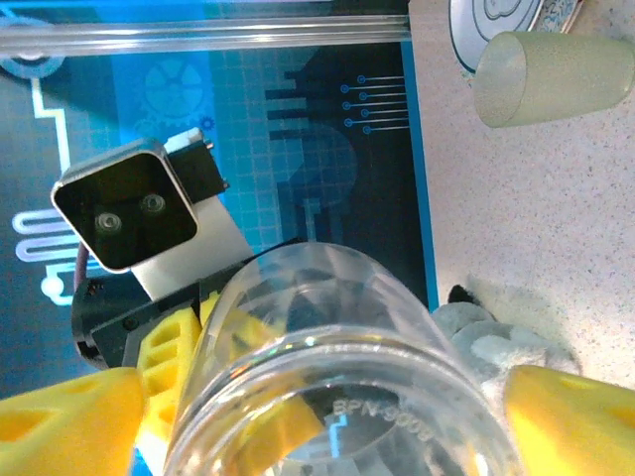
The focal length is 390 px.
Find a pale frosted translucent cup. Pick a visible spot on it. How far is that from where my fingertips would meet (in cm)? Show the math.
Where the fingertips would meet: pixel (324, 386), depth ≈ 9.3 cm
Pale frosted translucent cup: pixel (537, 78), depth ≈ 30.6 cm
Ahead = object depth − fingertip depth = 30.6 − 9.3 = 21.3 cm
Right of the fingertips ≈ 17.2 cm
Down from the fingertips ≈ -16.4 cm
Distance = √(ahead² + right² + down²) = √(21.3² + 17.2² + (-16.4)²) = 31.9 cm
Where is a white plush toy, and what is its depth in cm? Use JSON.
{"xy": [492, 346], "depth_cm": 44.8}
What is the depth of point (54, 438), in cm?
6.4
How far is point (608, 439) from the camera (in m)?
0.061
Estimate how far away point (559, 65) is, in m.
0.309
